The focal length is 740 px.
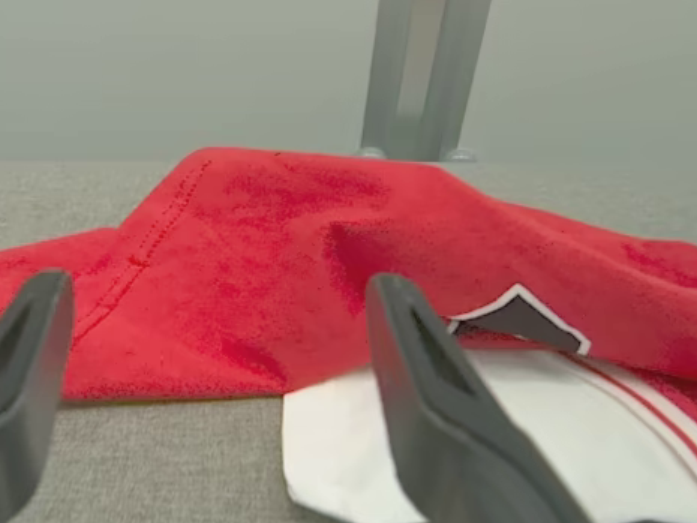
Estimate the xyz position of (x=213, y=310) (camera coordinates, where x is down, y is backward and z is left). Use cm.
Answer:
(1.7, -24.7, 4.6)

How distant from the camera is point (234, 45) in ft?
2.133

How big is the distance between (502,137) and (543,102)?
48 mm

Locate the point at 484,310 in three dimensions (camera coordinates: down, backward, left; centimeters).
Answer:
(1.5, -24.4, -4.2)

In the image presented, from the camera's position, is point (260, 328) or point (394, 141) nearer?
point (260, 328)

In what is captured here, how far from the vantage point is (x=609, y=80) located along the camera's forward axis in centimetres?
74.4

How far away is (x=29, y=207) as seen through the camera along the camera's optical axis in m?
0.331

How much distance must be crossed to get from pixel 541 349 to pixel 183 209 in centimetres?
13.6

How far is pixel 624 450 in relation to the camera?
23.2 cm

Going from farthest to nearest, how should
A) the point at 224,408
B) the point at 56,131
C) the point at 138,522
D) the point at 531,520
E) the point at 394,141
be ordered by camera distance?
the point at 394,141 > the point at 56,131 > the point at 224,408 > the point at 138,522 > the point at 531,520

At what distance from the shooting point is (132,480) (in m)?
0.208

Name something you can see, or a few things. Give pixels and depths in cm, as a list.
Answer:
- garment [288, 270]: 24.1 cm

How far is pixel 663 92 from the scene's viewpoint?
76.0 cm

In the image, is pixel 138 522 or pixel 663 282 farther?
pixel 663 282

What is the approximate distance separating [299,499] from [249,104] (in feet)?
1.742

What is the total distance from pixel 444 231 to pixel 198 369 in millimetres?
90

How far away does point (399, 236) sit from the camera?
9.26 inches

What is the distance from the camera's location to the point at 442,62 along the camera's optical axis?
70.3 cm
